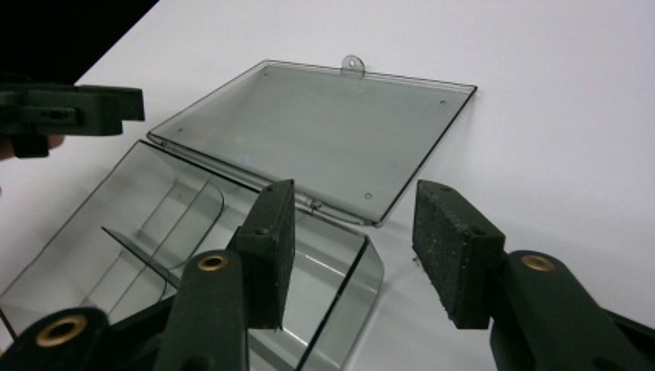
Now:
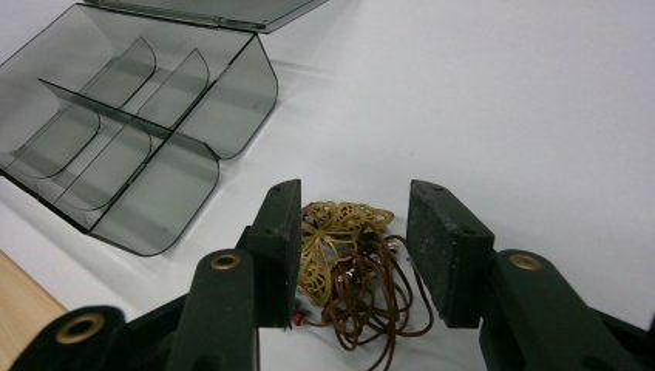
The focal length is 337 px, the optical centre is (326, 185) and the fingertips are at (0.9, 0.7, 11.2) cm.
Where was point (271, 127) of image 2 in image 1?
[376, 324]
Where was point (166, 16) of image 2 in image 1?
[242, 182]
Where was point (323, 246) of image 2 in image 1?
out of view
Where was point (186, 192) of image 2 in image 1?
out of view
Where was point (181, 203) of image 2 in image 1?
out of view
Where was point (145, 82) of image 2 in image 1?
[213, 225]
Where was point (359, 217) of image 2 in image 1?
out of view
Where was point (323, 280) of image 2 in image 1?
out of view
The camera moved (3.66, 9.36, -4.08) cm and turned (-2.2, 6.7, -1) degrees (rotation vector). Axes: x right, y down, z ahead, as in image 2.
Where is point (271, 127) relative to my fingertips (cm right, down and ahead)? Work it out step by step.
In image 1: (376, 324)
Lens distortion: small
With the camera's turn undone = (376, 324) rotated by (2.2, -6.7, 1) degrees = (334, 308)
Disparity in y = 308 − 127 = 181 px
Pixels from centre = 308 − 185 = 123 px
Depth = (focal length × move down − pixels from centre × move ahead) / disparity = (337 × 9.36 − 123 × (-4.08)) / 181 = (3154.32 − (-501.84)) / 181 = 3656.16 / 181 = 20.2 cm
Right of the camera = (x − centre x) × depth / focal length = (271 − 326) × 20.2 / 337 = -3.3 cm
Down from the camera = (y − centre y) × depth / focal length = (127 − 185) × 20.2 / 337 = -3.5 cm
From the fingertips = (right, down, depth) − fingertips = (-3.3, -3.5, 20.2) − (0.9, 0.7, 11.2) = (-4.2, -4.2, 9.0) cm
Between the fingers? no
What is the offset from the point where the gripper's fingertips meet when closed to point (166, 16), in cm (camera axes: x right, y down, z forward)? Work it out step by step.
In image 1: (242, 182)
Lens distortion: small
With the camera's turn undone = (242, 182) rotated by (2.2, -6.7, 1) degrees = (199, 167)
Disparity in y = 167 − 16 = 151 px
Pixels from centre = 167 − 185 = -18 px
Depth = (focal length × move down − pixels from centre × move ahead) / disparity = (337 × 9.36 − (-18) × (-4.08)) / 151 = (3154.32 − 73.44) / 151 = 3080.88 / 151 = 20.4 cm
Right of the camera = (x − centre x) × depth / focal length = (166 − 326) × 20.4 / 337 = -9.7 cm
Down from the camera = (y − centre y) × depth / focal length = (16 − 185) × 20.4 / 337 = -10.2 cm
From the fingertips = (right, down, depth) − fingertips = (-9.7, -10.2, 20.4) − (0.9, 0.7, 11.2) = (-10.6, -10.9, 9.2) cm
Between the fingers? no
